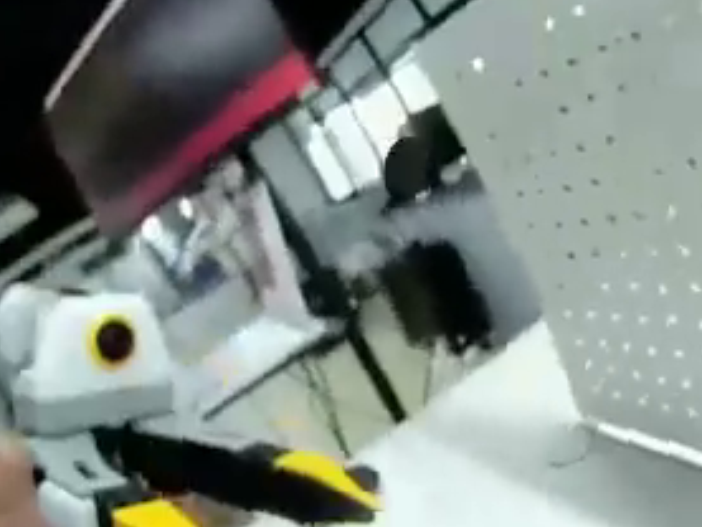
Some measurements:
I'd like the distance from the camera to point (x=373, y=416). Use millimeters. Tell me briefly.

The distance between the lens and point (x=373, y=416) is 2651 millimeters.

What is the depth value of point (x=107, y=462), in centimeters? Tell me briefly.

In camera coordinates, point (x=107, y=462) has a depth of 21.9 centimeters.

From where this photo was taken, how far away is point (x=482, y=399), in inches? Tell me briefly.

From the lens, point (x=482, y=399) is about 24.1 inches away.

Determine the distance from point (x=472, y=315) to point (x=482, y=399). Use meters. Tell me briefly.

Point (x=472, y=315) and point (x=482, y=399) sit about 2.201 meters from each other.

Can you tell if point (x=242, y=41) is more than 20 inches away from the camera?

Yes.

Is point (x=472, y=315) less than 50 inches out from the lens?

No.

